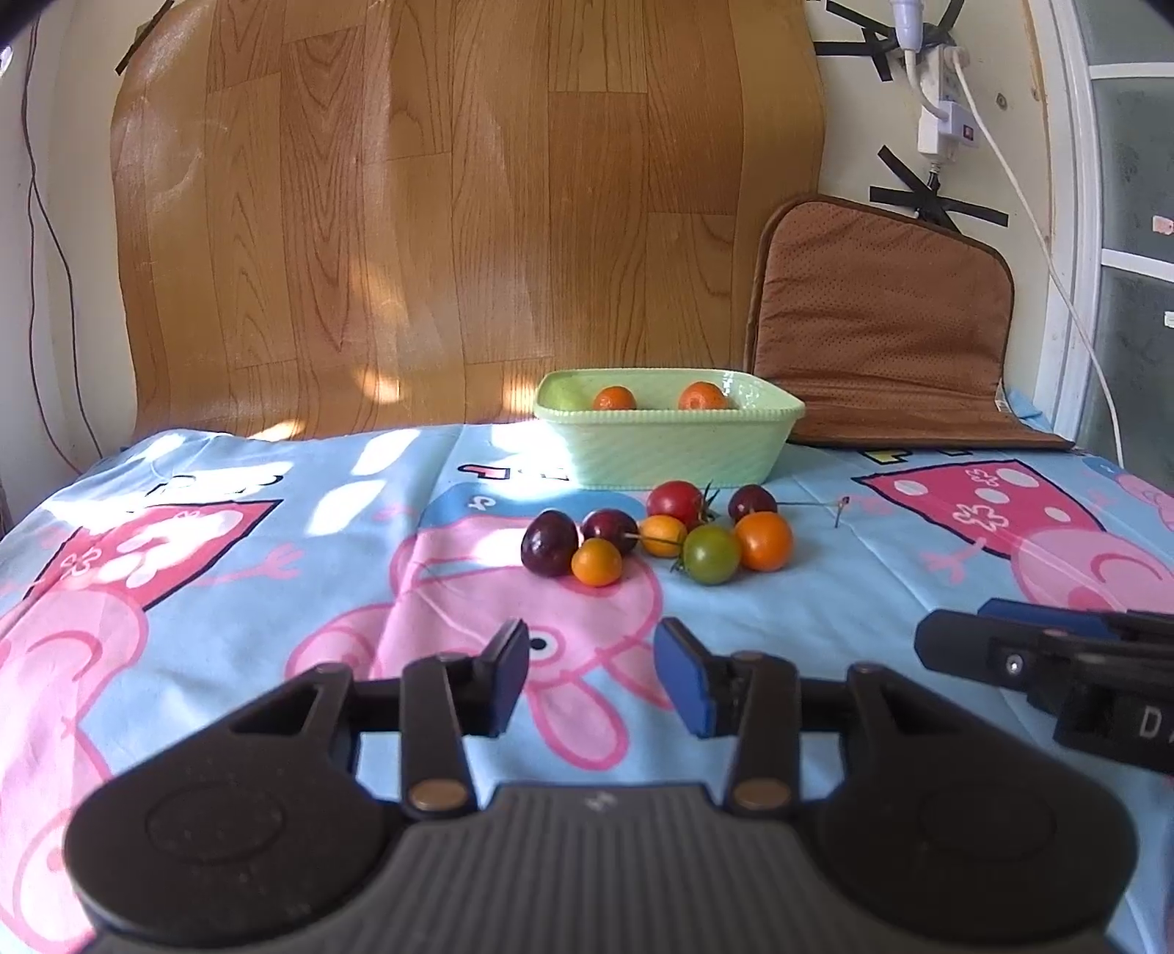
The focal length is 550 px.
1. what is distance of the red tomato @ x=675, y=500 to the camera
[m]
about 0.274 m
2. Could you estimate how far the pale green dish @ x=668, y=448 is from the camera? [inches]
about 12.8 in
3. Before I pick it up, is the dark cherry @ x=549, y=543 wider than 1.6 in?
no
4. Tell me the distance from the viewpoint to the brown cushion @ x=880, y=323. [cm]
about 51.5 cm
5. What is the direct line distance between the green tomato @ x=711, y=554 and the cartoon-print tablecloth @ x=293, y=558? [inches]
about 8.5 in
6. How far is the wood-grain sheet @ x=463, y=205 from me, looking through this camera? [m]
about 0.438 m
